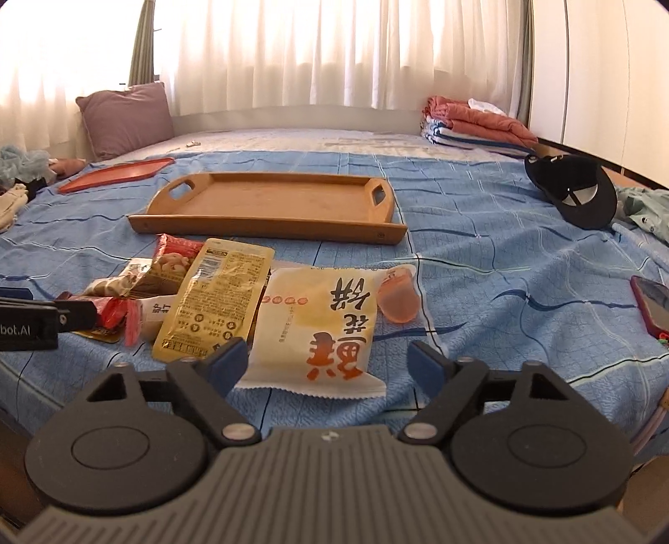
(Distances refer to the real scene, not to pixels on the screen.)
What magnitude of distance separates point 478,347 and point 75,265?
428 mm

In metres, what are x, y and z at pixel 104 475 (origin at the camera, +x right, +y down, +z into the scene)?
(-0.040, 0.037, 0.035)

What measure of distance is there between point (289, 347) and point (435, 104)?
5.602ft

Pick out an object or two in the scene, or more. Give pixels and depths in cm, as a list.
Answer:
- white printed pastry bag [317,321]: 19.8 cm

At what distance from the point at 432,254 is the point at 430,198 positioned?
0.859 feet

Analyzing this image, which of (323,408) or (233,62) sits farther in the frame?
(233,62)

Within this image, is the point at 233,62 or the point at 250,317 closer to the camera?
the point at 250,317

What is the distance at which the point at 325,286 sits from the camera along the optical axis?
221mm

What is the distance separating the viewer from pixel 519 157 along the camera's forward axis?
4.122 ft

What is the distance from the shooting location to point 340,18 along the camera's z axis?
131.4 cm

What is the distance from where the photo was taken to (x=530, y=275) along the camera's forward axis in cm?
25.8

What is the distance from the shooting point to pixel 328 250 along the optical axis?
35.1cm

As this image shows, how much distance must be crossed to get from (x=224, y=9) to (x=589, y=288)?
6.764 ft

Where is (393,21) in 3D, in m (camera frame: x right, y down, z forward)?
(0.345, -1.349, 1.304)

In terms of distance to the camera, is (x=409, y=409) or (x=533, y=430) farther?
(x=409, y=409)

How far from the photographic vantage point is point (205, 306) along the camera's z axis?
21.6cm

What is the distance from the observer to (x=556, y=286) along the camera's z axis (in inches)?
10.69

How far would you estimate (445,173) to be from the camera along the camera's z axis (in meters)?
0.713
